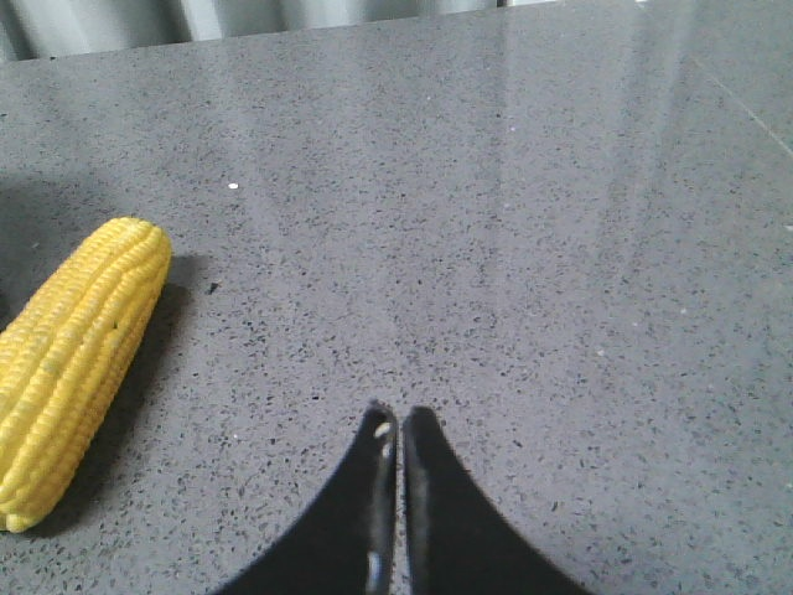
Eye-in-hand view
Relative to the gripper, the corn is on the left.
In the pointing direction, the distance still to close between the jaws and the corn is 0.121 meters.
